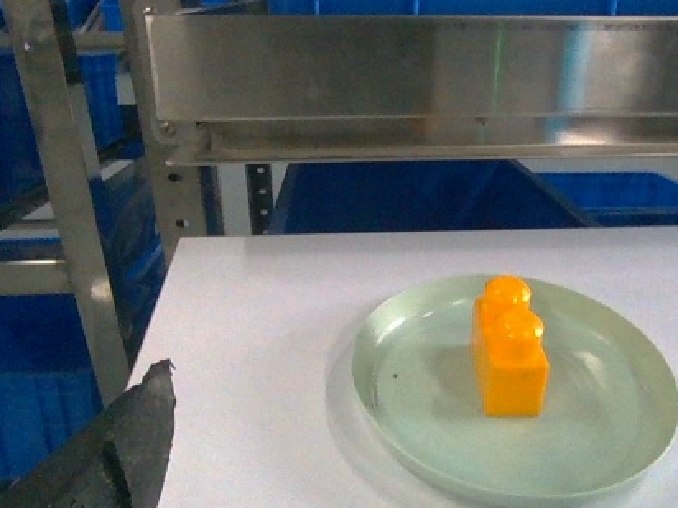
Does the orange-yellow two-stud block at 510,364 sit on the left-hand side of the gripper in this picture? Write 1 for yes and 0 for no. 0
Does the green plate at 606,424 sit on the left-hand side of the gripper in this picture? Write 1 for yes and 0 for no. 0
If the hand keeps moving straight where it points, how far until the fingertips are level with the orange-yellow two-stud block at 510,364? 19.2 cm.
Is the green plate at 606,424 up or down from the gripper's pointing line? Down.
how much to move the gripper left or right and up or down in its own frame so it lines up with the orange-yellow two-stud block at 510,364 5.8 cm right; 15.1 cm down.
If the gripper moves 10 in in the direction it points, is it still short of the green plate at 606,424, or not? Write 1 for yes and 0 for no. 0
